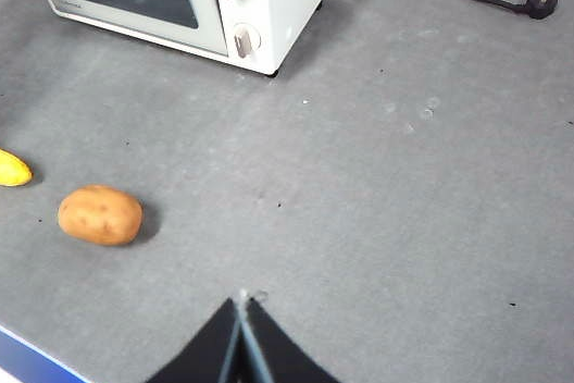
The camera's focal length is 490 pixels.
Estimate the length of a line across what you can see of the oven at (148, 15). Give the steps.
Real size: about 36.8 cm
Edges: (59, 15), (311, 15)
Apparent size = 311 - 59 = 252 px
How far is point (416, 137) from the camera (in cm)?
57.4
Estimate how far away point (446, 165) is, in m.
0.550
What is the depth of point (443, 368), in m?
0.443
